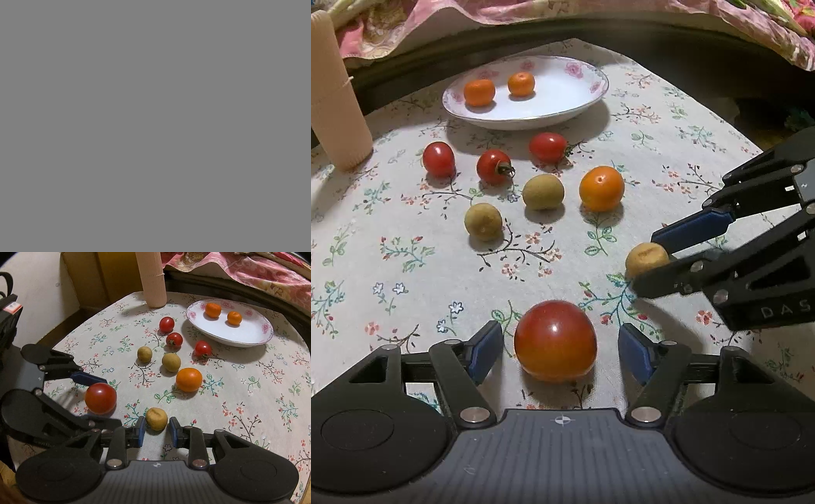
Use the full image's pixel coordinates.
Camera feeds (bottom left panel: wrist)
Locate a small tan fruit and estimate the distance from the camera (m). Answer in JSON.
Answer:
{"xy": [156, 418], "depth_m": 0.138}

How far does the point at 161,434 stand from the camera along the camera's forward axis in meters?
0.16

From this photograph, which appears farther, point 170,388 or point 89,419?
point 170,388

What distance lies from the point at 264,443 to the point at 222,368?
0.12 meters

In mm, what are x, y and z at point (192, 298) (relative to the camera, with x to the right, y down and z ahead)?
(100, -243, 336)

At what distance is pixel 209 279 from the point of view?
28.8cm

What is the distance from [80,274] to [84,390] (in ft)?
2.78

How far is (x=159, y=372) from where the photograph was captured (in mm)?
217

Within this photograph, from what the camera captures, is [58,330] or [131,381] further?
[58,330]

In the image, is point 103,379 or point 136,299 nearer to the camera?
point 103,379

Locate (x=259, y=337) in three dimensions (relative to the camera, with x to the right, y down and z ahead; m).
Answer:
(0.197, -0.094, 0.215)

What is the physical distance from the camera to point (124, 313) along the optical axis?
35.2cm

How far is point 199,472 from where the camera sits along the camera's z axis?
5.0cm

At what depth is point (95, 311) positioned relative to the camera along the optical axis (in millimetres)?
800

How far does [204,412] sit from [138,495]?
5.75 inches

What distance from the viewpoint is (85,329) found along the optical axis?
13.13 inches

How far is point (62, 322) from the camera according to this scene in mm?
835

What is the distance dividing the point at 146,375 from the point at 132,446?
13.3 cm
